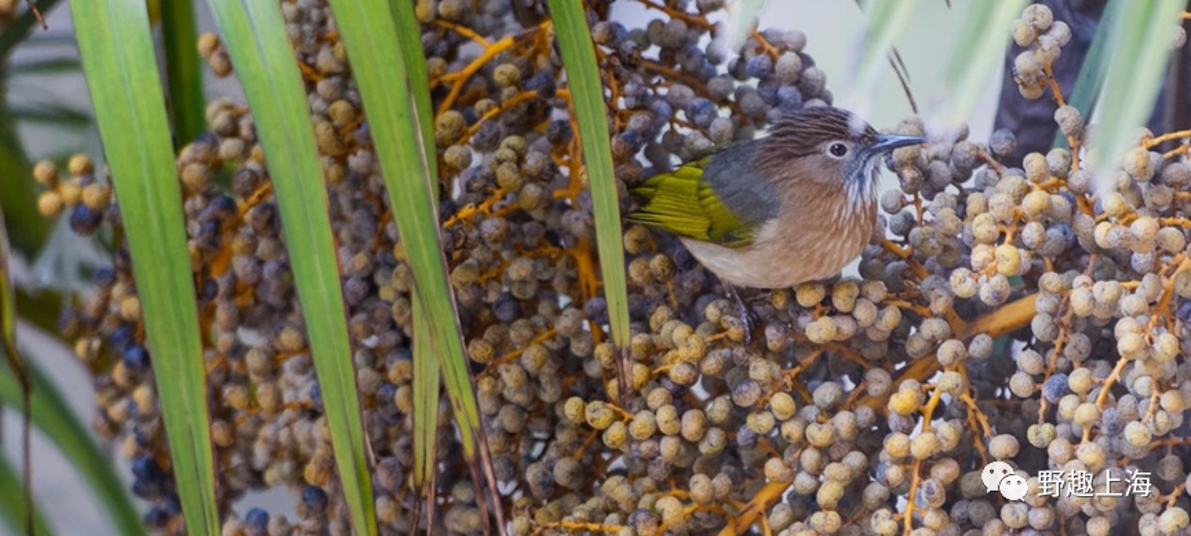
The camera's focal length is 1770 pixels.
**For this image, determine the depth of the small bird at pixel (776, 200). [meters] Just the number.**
0.631

